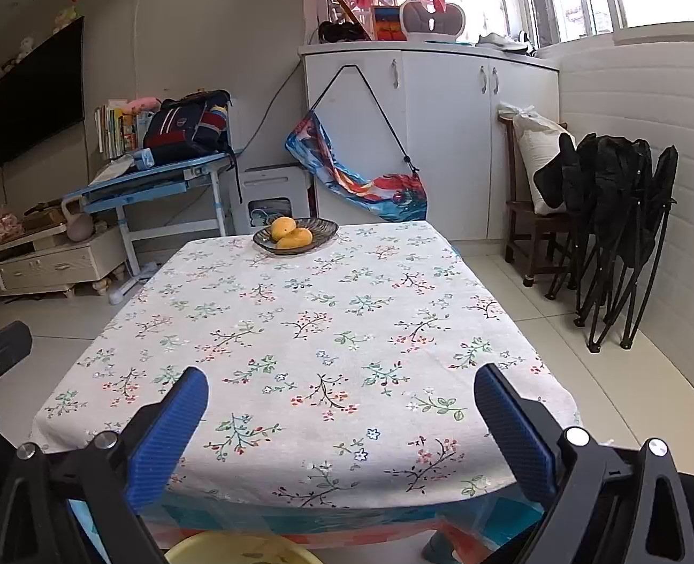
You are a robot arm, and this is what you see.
what is the distance from camera to the spot at column 372, row 10 minus the distance to the spot at column 145, row 300
Report lengths in inches.
33.5 inches
Can you measure the spot at column 372, row 10 to the spot at column 145, row 300? Report lengths in inches.
67.1 inches
Could you check which is nearer to the camera, the spot at column 373, row 122 or the spot at column 312, row 264?
The spot at column 312, row 264
How much is the distance from the spot at column 373, row 122 to the spot at column 221, row 424? Report lengths in inches.
49.8 inches
